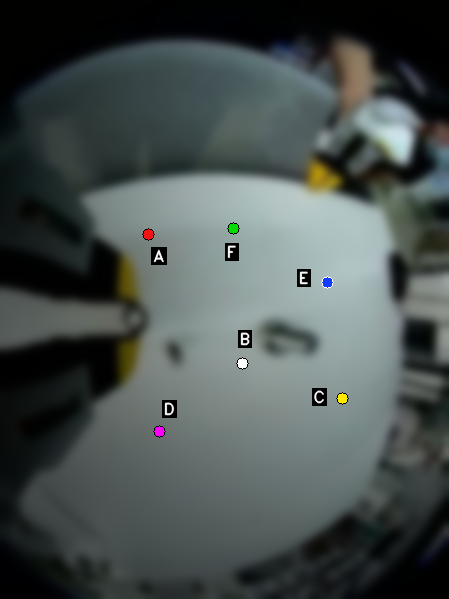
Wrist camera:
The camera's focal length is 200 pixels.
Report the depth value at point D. About 17.7 cm.
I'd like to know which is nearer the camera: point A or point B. Point A.
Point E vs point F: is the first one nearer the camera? No.
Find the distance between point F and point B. About 14.5 cm.
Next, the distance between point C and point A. About 36.8 cm.
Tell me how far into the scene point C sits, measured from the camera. About 26.9 cm.
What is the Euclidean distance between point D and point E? About 28.3 cm.
